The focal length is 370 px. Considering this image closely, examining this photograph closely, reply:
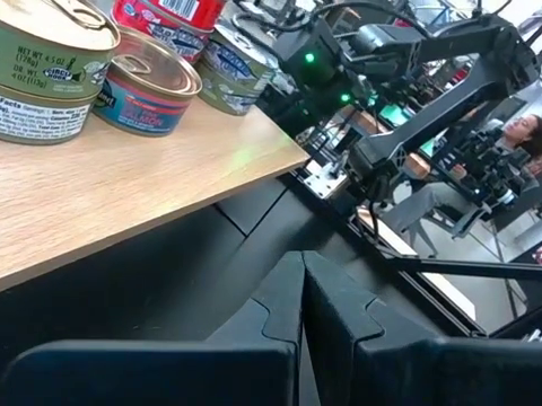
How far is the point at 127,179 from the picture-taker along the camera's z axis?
0.23 metres

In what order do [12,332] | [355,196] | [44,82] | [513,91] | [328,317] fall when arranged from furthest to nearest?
[355,196] → [513,91] → [12,332] → [44,82] → [328,317]

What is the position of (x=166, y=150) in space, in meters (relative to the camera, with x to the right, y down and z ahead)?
(-0.080, -0.040, 0.281)

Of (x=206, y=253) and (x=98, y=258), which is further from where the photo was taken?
(x=206, y=253)

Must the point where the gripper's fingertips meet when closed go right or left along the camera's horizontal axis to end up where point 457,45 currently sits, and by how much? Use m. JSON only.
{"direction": "right", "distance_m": 0.244}

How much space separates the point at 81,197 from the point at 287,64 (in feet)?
1.07

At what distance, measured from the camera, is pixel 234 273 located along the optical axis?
450 millimetres

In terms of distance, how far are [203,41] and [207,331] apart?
282 mm

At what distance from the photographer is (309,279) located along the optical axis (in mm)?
86

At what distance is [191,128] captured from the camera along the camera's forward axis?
32.7cm

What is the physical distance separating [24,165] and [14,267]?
66 mm

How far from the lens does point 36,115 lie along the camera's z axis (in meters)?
0.19

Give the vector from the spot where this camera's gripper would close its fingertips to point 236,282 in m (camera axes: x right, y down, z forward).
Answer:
(-0.052, 0.076, 0.330)

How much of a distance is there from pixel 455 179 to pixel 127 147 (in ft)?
5.93

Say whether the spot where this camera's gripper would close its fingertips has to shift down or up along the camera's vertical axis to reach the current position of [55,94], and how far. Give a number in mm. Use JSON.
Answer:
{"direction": "up", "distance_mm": 77}

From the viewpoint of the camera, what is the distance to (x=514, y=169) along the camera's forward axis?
1.53 m

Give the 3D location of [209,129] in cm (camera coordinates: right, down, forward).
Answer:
(-5.8, -6.9, 34.5)

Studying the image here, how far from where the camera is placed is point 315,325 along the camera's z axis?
3.36 inches

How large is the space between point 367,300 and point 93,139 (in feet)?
0.74

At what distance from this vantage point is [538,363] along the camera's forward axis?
0.03 m

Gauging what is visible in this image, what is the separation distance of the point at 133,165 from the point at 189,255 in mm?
200

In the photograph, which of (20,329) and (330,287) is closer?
(330,287)

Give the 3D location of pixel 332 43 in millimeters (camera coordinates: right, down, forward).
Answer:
(75, -195, 446)

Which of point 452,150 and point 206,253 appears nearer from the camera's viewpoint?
point 206,253

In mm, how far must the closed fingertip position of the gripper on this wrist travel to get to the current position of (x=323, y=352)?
33

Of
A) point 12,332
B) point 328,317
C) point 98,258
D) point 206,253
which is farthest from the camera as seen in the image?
point 206,253

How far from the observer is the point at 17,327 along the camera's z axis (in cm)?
27.5
